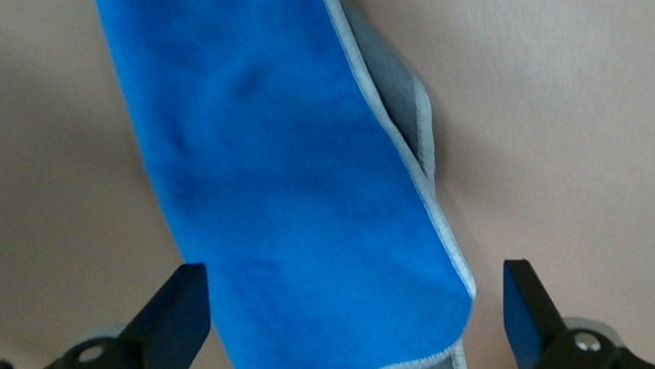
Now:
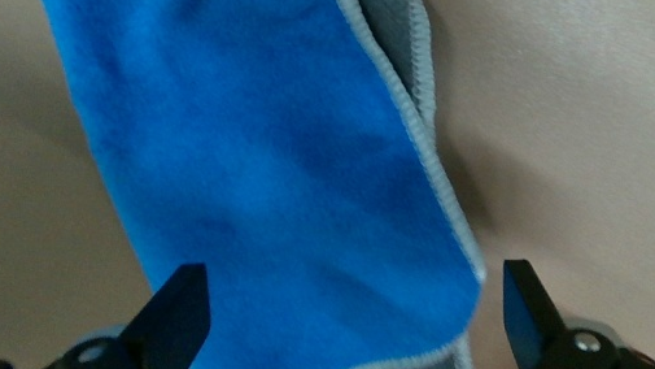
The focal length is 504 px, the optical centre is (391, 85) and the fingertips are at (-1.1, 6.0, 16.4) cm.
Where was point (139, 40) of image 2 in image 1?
[201, 121]
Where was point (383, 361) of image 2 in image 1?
[397, 364]
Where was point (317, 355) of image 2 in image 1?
[344, 363]
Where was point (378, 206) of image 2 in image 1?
[395, 244]
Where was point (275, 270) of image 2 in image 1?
[310, 297]
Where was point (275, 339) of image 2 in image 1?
[310, 352]
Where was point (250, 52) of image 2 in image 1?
[291, 128]
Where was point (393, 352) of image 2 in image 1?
[406, 356]
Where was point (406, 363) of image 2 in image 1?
[416, 364]
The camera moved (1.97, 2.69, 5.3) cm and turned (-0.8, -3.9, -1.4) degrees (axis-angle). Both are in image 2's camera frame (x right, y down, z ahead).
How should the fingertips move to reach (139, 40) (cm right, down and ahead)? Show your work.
Same point in image 1: (201, 121)
Lens distortion: small
With the camera's turn undone = (201, 121) rotated by (0.8, 3.9, 1.4) degrees = (239, 109)
Disparity in x = 239 - 139 = 100 px
Pixels from centre = 239 - 391 = -152 px
Depth = (focal length · move right - pixels from centre · move ahead) / disparity = (504 · 1.97 - (-152) · 5.3) / 100 = (992.88 - (-805.6)) / 100 = 1798.48 / 100 = 18.0 cm
Right of the camera = (x - centre x) · depth / focal length = (139 - 391) · 18.0 / 504 = -9.0 cm
Down from the camera = (y - centre y) · depth / focal length = (40 - 85) · 18.0 / 504 = -1.6 cm
From the fingertips = (right, down, depth) - fingertips = (-9.0, -1.6, 18.0) - (-1.1, 6.0, 16.4) = (-7.9, -7.6, 1.6) cm
If I closed now, would that point be between the fingertips? no
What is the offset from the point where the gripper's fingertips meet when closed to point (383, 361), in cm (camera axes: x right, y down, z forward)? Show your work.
Same point in image 1: (397, 364)
Lens distortion: small
With the camera's turn undone = (397, 364) rotated by (0.8, 3.9, 1.4) degrees = (425, 356)
Disparity in x = 425 - 383 = 42 px
Pixels from centre = 425 - 391 = 34 px
Depth = (focal length · move right - pixels from centre · move ahead) / disparity = (504 · 1.97 - 34 · 5.3) / 42 = (992.88 - 180.2) / 42 = 812.68 / 42 = 19.3 cm
Right of the camera = (x - centre x) · depth / focal length = (383 - 391) · 19.3 / 504 = -0.3 cm
Down from the camera = (y - centre y) · depth / focal length = (361 - 85) · 19.3 / 504 = 10.6 cm
From the fingertips = (right, down, depth) - fingertips = (-0.3, 10.6, 19.3) - (-1.1, 6.0, 16.4) = (0.8, 4.6, 2.9) cm
If I closed now, would that point be between the fingertips? no
